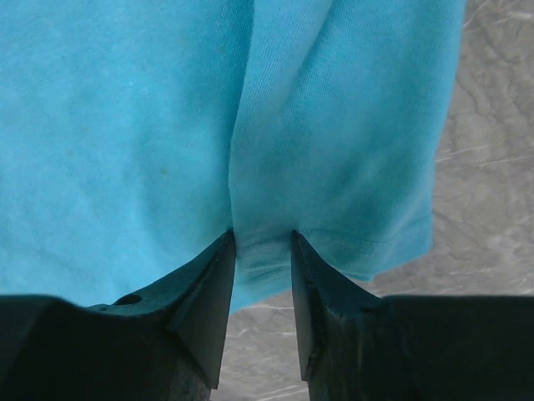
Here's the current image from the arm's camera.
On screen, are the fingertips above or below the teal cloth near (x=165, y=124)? Below
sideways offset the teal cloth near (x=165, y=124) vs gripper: 3.2 cm left
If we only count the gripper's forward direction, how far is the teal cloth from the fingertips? Roughly 0.9 cm
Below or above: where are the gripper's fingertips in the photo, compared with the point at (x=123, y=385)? Above
